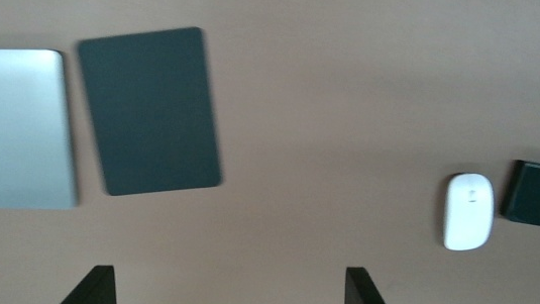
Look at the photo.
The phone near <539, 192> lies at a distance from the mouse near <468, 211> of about 104 mm.
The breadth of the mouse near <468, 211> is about 65 mm.
